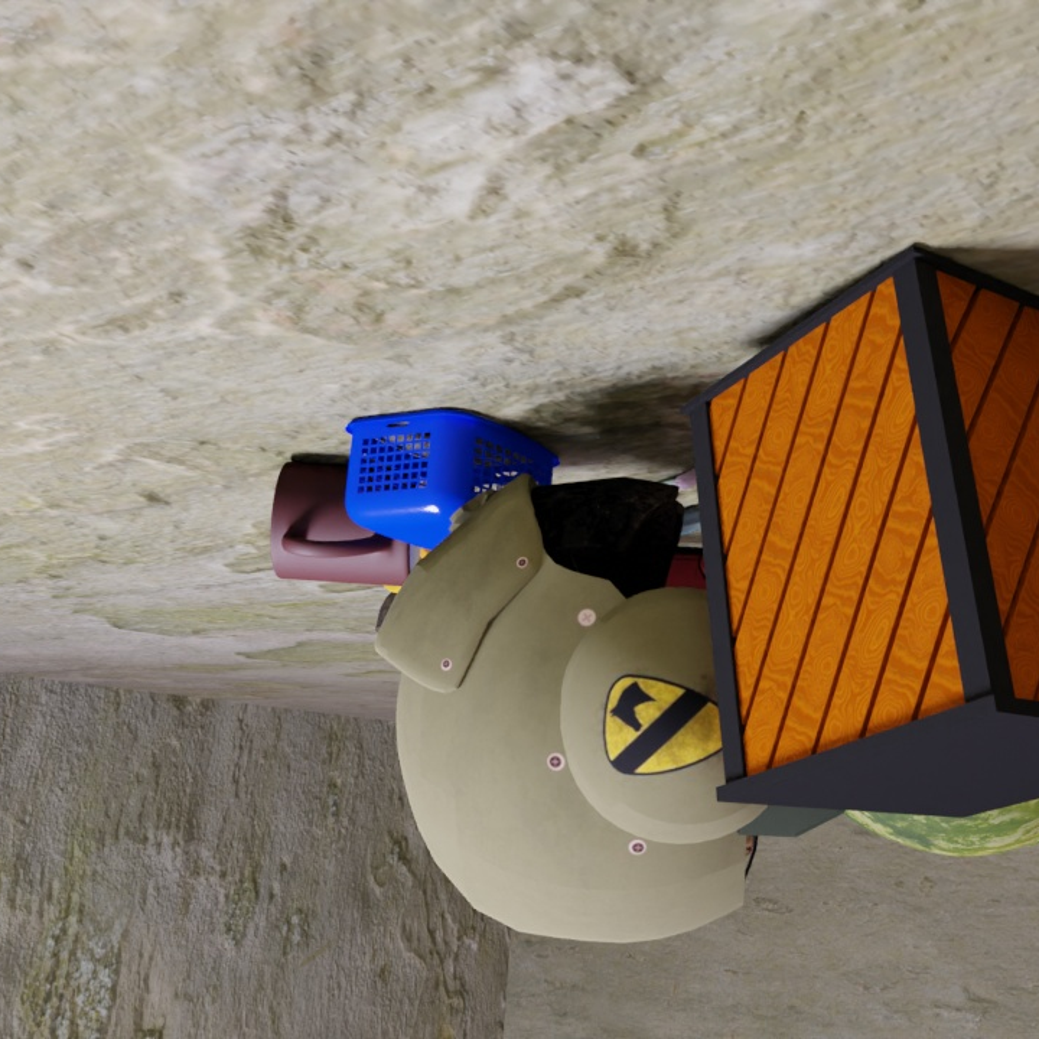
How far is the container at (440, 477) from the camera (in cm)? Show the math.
Endpoints: (347, 462), (559, 462)
True size ≈ 12.1 cm
Apparent size = 559 - 347 = 212 px
Focal length ≈ 1320 px
Distance = focal length × true size / apparent size = 1320 × 12.1 / 212 = 75.3 cm
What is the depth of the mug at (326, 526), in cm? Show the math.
Endpoints: (270, 551), (415, 551)
True size ≈ 8.9 cm
Apparent size = 415 - 270 = 145 px
Distance = focal length × true size / apparent size = 1320 × 8.9 / 145 = 81.0 cm
